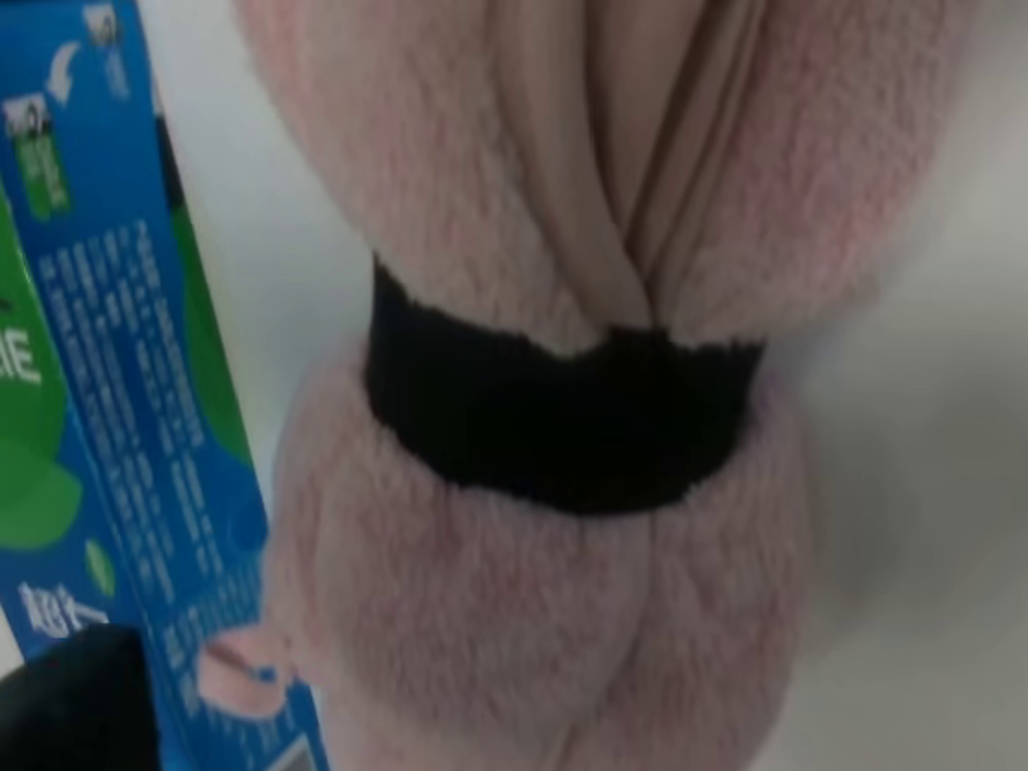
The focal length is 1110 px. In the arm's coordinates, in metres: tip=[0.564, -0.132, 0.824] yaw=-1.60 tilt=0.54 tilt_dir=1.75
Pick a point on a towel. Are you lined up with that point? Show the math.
Towel: pixel (557, 614)
Going straight down, the gripper lands at: (896, 384)
Gap right in the picture ≈ -0.024 m
Gap up in the picture ≈ -0.010 m
Picture right, in the arm's axes = (cos(yaw), sin(yaw)) = (cos(-1.60), sin(-1.60)) = (-0.029, -1.000)
Picture up, in the arm's axes = (-sin(yaw), cos(yaw)) = (1.000, -0.029)
Move = gap right × picture right + gap up × picture up = -0.024 × (-0.029, -1.000) + (-0.010) × (1.000, -0.029) = (-0.009, 0.024) m
Target = tip + move = (0.564, -0.132) + (-0.009, 0.024) = (0.555, -0.108) m
Length of the move = √((-0.009)² + 0.024²) = 0.026 m
Lined up (within 0.02 m)? 0.026 ≥ 0.02, so no
